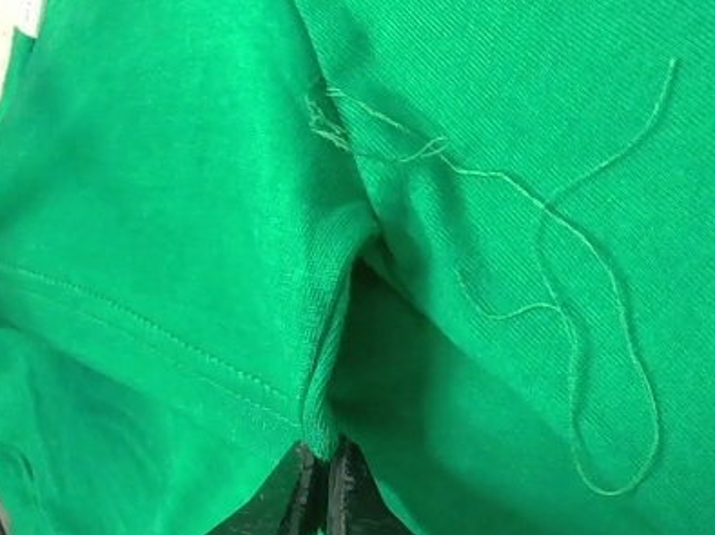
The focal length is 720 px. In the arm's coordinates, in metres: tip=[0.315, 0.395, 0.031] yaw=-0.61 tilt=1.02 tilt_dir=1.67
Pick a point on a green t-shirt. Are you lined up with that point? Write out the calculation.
Green t-shirt: at (545, 218)
Where the gripper would land if lowered vertically: (361, 447)
Error right in the picture ≈ 0.044 m
Error up in the picture ≈ 0.048 m
Picture right, in the arm's axes = (cos(yaw), sin(yaw)) = (cos(-0.61), sin(-0.61)) = (0.820, -0.573)
Picture up, in the arm's axes = (-sin(yaw), cos(yaw)) = (0.573, 0.820)
Move = error right · picture right + error up · picture up = 0.044 · (0.820, -0.573) + 0.048 · (0.573, 0.820) = (0.064, 0.014) m
Goal = tip + move = (0.315, 0.395) + (0.064, 0.014) = (0.379, 0.409) m
Distance to move = √(0.064² + 0.014²) = 0.066 m
Lined up (within 0.02 m)? 0.066 ≥ 0.02, so no
